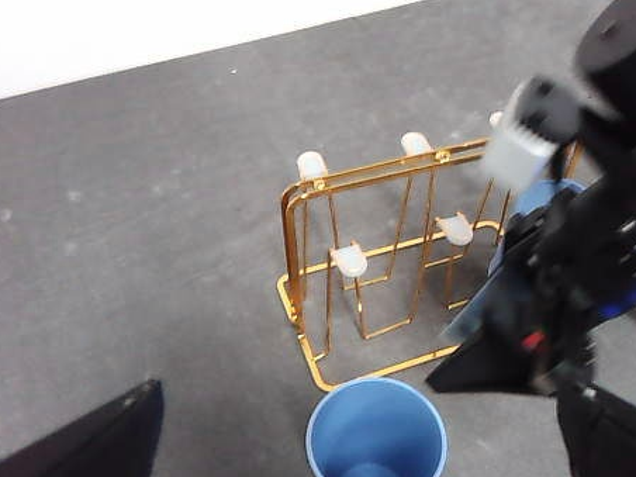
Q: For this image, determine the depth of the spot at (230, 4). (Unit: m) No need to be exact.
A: approximately 0.82 meters
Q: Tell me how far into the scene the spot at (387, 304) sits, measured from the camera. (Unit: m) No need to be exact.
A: approximately 0.58 meters
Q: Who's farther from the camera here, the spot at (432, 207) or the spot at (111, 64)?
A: the spot at (111, 64)
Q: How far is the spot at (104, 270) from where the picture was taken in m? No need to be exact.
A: approximately 0.62 meters
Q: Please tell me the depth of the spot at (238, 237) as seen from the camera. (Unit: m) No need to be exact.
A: approximately 0.64 meters
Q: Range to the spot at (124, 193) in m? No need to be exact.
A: approximately 0.69 meters
